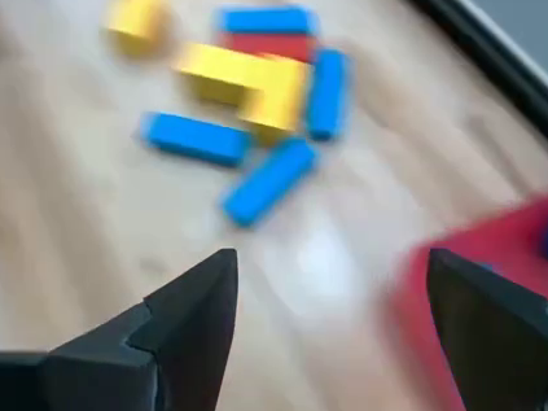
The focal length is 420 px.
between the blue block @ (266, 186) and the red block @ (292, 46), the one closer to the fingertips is the blue block.
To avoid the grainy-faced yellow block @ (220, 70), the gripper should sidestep right.
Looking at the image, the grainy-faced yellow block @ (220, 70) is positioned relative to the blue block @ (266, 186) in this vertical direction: up.
